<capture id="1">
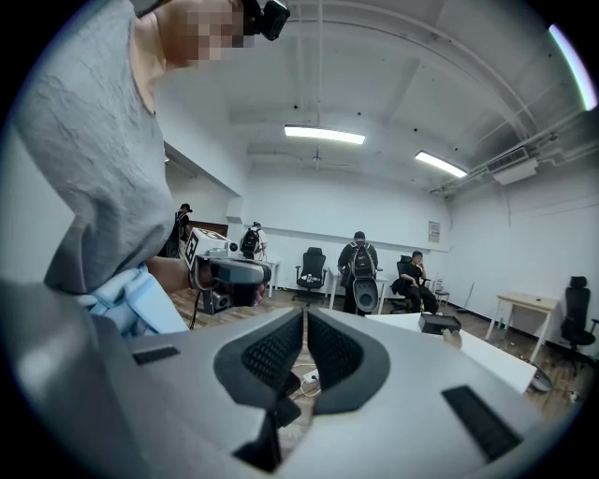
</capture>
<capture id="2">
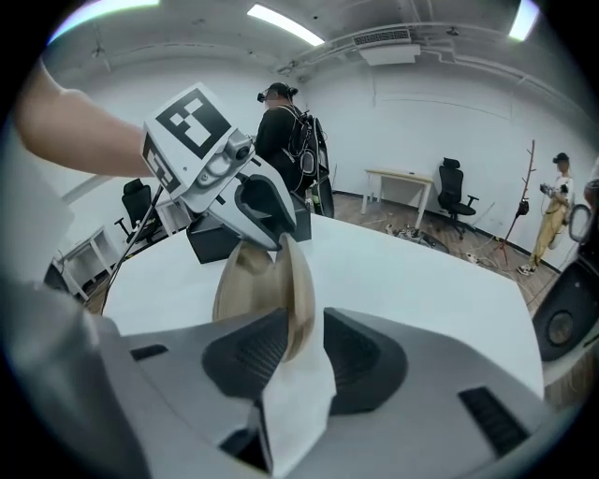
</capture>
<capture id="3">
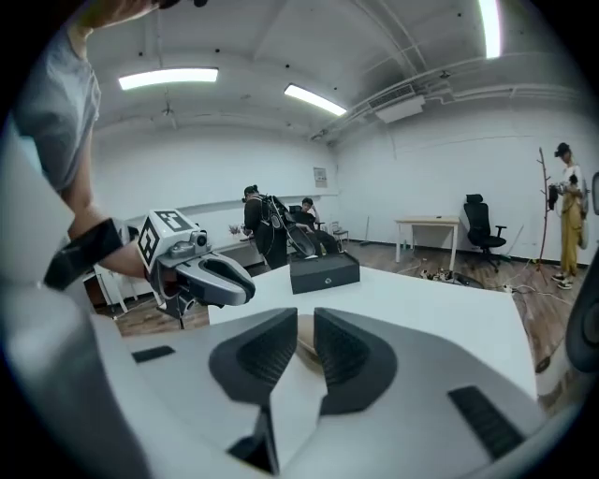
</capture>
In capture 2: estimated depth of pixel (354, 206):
2.79 m
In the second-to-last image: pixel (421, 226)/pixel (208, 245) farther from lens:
pixel (421, 226)
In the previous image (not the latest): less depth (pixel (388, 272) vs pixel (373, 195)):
pixel (388, 272)
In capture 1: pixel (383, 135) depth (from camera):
2.07 m
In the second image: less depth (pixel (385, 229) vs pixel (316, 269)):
pixel (316, 269)
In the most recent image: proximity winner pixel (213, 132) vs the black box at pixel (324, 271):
the black box at pixel (324, 271)
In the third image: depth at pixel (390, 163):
2.79 m
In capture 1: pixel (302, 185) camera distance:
3.22 m
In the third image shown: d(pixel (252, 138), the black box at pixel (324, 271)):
3.28 m
